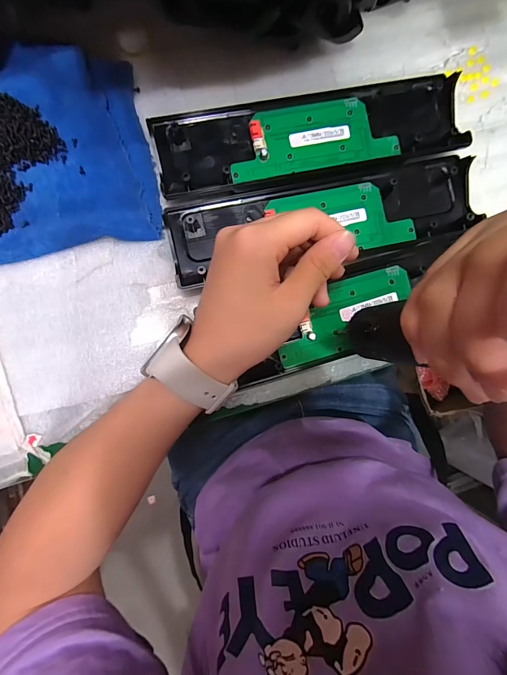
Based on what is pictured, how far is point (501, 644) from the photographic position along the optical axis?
6.31 inches

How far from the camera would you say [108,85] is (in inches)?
9.49

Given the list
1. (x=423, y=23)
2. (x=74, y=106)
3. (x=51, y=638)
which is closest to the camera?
(x=51, y=638)

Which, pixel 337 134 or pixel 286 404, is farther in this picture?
pixel 286 404

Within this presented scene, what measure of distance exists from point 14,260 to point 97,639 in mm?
264

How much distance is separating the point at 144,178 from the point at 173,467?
0.37 meters

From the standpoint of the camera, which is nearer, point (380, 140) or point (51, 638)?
point (51, 638)

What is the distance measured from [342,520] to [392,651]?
0.303ft

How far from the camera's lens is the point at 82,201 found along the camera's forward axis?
0.24 metres

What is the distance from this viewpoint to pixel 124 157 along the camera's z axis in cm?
24.6

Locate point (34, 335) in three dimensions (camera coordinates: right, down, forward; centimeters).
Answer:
(-16.7, -0.1, 24.7)

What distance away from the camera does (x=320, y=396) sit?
0.46 metres

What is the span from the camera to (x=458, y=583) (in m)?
0.19

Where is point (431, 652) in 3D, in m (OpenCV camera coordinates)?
(0.090, 0.160, 0.164)

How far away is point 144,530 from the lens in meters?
0.99

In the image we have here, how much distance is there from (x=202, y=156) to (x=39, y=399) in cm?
22.8

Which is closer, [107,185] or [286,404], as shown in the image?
[107,185]

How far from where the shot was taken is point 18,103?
24.0 centimetres

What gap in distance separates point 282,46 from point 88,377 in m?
0.31

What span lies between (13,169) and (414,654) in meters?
0.40

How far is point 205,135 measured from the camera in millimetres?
257

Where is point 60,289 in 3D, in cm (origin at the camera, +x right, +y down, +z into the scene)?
(-14.9, -3.7, 25.0)

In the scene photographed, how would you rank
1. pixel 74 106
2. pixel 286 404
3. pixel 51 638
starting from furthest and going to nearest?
pixel 286 404
pixel 74 106
pixel 51 638
